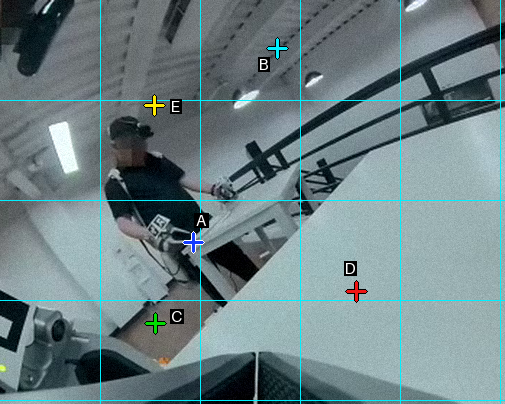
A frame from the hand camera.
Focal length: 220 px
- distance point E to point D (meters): 4.67
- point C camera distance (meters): 2.57
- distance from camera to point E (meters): 3.94
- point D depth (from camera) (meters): 0.16
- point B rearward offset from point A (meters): 3.61
